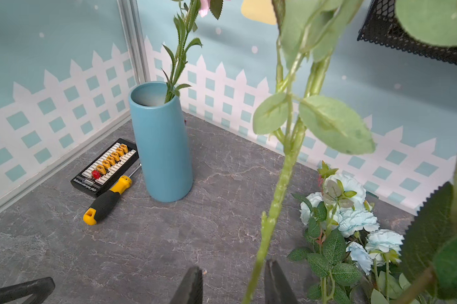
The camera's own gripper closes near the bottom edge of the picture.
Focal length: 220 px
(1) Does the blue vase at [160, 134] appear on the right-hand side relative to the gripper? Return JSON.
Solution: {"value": false}
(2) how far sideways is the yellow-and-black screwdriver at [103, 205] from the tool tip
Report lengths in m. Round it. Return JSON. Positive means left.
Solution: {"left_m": 0.24}
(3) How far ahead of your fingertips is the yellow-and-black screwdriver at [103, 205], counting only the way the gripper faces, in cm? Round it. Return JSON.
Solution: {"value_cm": 26}
